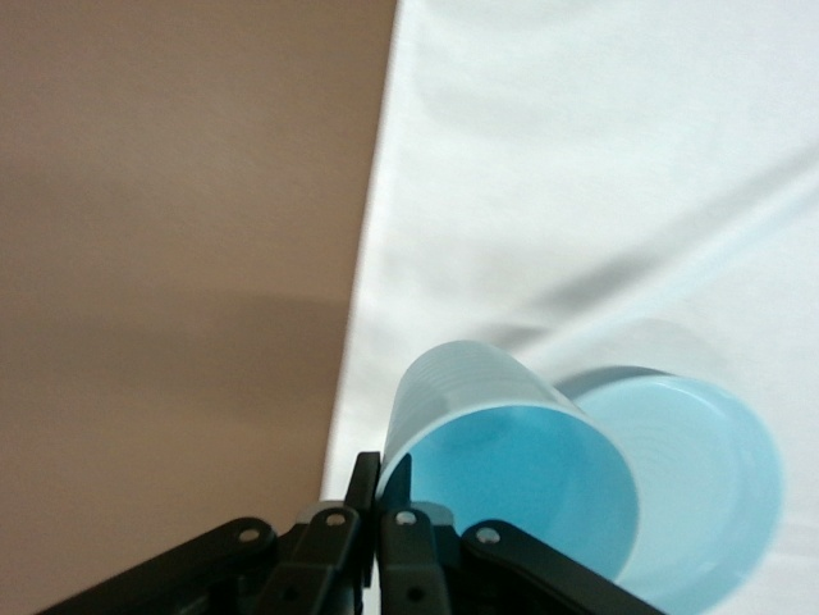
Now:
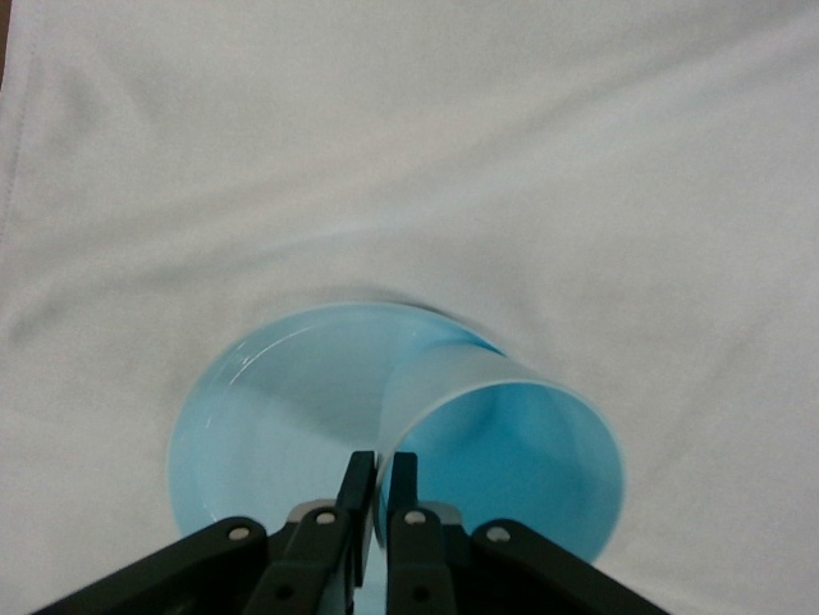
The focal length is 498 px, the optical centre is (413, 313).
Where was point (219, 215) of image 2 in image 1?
[513, 337]
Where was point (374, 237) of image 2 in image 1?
[617, 328]
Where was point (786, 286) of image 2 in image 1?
out of view
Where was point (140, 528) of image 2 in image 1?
hidden
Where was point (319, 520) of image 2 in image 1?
on the gripper
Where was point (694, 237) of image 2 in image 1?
out of view
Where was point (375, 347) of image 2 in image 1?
[629, 401]
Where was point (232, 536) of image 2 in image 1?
on the gripper
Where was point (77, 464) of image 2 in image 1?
hidden
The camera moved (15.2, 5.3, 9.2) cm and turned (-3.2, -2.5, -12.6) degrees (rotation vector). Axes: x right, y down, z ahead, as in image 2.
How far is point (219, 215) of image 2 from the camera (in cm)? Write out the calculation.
Same point in image 1: (513, 337)
Lens distortion: small
Corrected for the turn = (513, 337) rotated by (3.2, 2.5, 12.6) degrees = (531, 333)
Disparity in x = 531 - 219 = 312 px
Pixels from centre = 531 - 413 = 118 px
Depth = (focal length * move right - pixels from centre * move ahead) / disparity = (498 * 15.2 - 118 * 9.2) / 312 = (7569.6 - 1085.6) / 312 = 6484 / 312 = 20.8 cm
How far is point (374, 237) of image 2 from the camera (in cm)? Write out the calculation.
Same point in image 1: (617, 328)
Lens distortion: small
Corrected for the turn = (617, 328) rotated by (3.2, 2.5, 12.6) degrees = (637, 348)
Disparity in x = 637 - 374 = 263 px
Pixels from centre = 637 - 413 = 224 px
Depth = (focal length * move right - pixels from centre * move ahead) / disparity = (498 * 15.2 - 224 * 9.2) / 263 = (7569.6 - 2060.8) / 263 = 5508.8 / 263 = 20.9 cm
